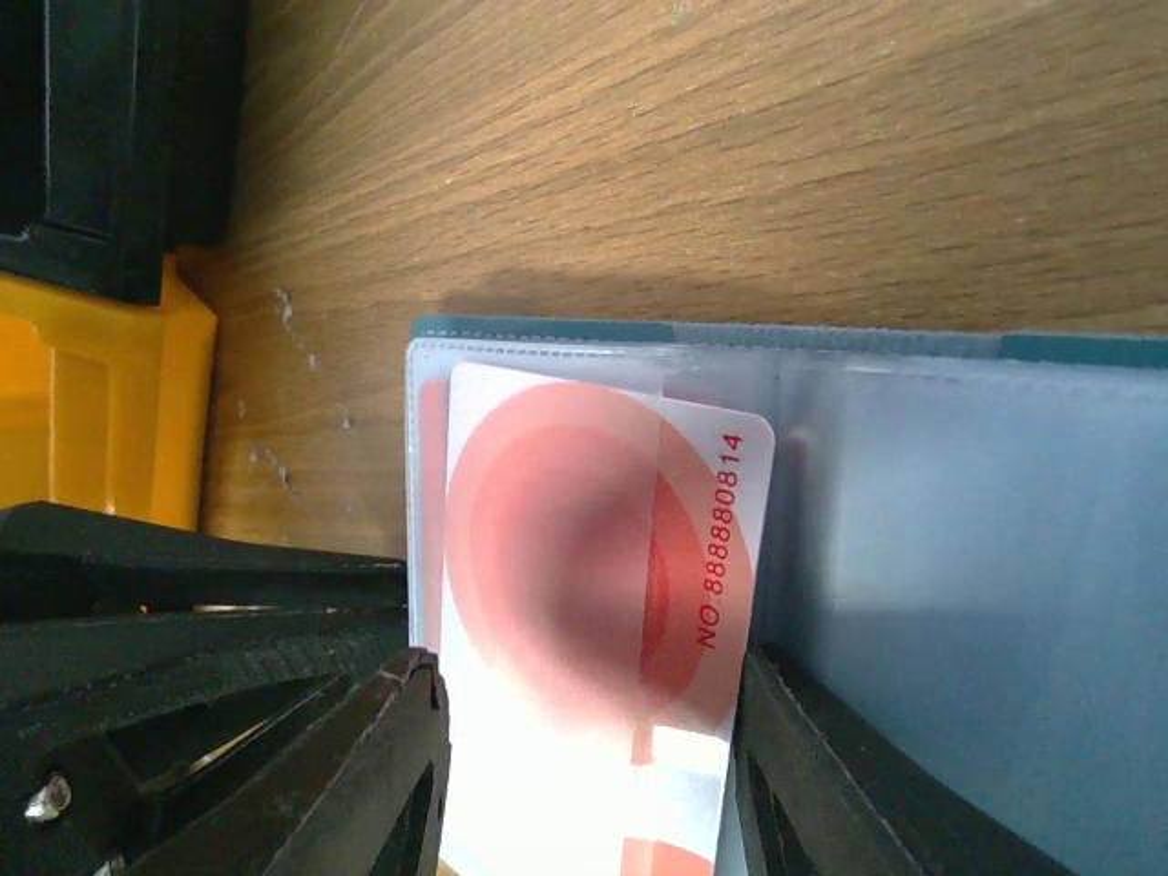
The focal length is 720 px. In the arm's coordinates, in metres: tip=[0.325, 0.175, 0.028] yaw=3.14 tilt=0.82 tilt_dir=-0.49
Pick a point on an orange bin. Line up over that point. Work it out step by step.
Orange bin: at (103, 378)
Spot straight below the gripper: (624, 670)
Error right in the image ≈ -0.159 m
Error up in the image ≈ 0.041 m
Image right, in the arm's axes = (cos(yaw), sin(yaw)) = (cos(3.14), sin(3.14)) = (-1.000, 0.002)
Image up, in the arm's axes = (-sin(yaw), cos(yaw)) = (-0.002, -1.000)
Move = error right × image right + error up × image up = -0.159 × (-1.000, 0.002) + 0.041 × (-0.002, -1.000) = (0.159, -0.041) m
Goal = tip + move = (0.325, 0.175) + (0.159, -0.041) = (0.484, 0.134) m
Distance to move = √(0.159² + (-0.041)²) = 0.164 m
Lined up to begin with (within 0.02 m)? 0.164 ≥ 0.02, so no
